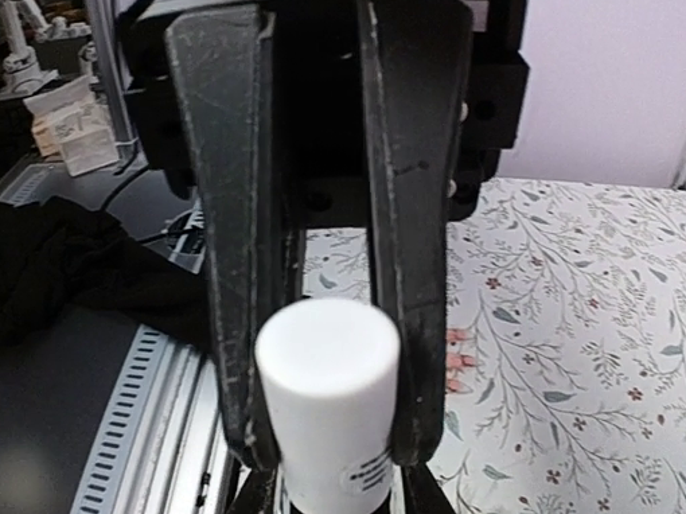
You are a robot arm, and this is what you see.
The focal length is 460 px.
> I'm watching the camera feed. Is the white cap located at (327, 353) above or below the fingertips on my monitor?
above
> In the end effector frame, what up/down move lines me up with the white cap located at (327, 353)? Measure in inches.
2.1 inches up
